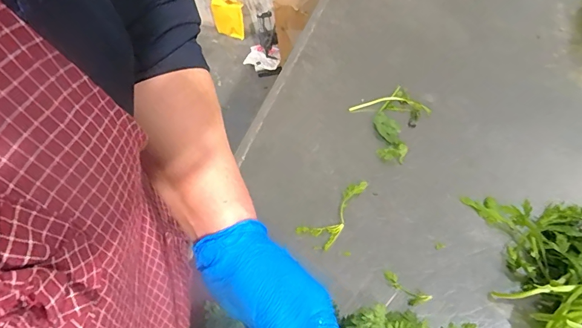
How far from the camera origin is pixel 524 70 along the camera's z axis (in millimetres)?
689

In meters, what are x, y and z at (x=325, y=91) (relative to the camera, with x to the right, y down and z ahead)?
(0.059, -0.124, 0.685)

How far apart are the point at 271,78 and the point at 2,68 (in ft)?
6.163

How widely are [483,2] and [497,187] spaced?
43.7cm

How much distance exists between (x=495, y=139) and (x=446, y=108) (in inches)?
3.65

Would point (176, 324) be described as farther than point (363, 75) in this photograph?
No

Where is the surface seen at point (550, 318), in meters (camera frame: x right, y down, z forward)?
(0.259, 0.154, 0.400)

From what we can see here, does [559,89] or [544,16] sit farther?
[544,16]

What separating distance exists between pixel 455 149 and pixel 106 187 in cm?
52.2

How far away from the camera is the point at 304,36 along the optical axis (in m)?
0.787

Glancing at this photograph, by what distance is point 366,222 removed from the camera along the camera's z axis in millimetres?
522

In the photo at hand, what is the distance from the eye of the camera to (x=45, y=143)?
0.529 ft

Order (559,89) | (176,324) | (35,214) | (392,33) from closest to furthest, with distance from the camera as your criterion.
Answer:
(35,214) → (176,324) → (559,89) → (392,33)

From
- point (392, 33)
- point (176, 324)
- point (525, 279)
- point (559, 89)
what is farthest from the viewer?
point (392, 33)

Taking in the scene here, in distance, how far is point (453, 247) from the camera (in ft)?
1.624

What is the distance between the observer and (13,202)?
152mm

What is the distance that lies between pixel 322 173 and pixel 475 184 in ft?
0.691

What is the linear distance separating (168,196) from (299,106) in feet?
1.274

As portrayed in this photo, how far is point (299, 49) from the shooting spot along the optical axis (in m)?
0.759

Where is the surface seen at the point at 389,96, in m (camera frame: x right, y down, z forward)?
(0.161, -0.111, 0.660)

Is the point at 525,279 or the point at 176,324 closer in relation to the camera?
the point at 176,324

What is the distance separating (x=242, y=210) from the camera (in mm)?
302

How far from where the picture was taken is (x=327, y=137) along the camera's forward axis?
2.026 ft
